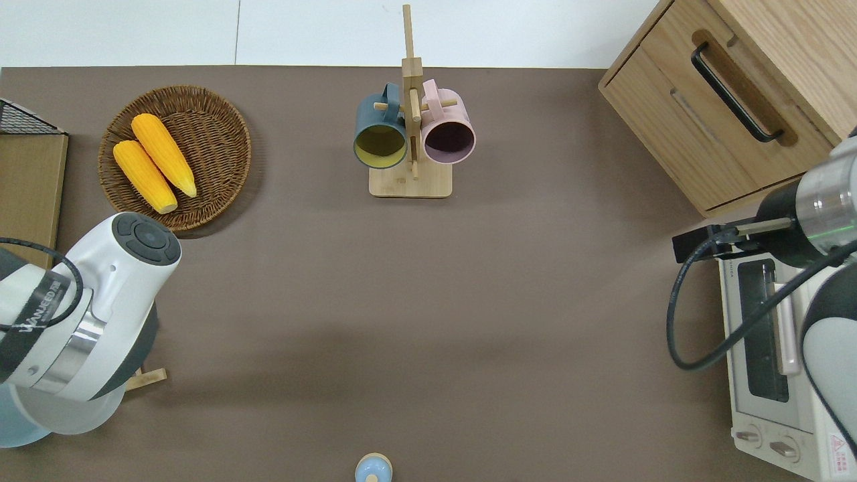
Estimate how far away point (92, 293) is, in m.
0.43
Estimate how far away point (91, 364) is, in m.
0.40
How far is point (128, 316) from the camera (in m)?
0.43
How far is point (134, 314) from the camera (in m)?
0.44
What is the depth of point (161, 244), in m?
0.47
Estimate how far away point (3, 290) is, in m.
0.37
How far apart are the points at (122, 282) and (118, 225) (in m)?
0.06
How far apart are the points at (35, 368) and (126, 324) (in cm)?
7.0
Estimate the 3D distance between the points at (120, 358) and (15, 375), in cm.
7.1
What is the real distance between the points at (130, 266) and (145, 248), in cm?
2.2
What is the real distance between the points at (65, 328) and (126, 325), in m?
0.05
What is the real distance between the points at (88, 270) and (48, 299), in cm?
5.7
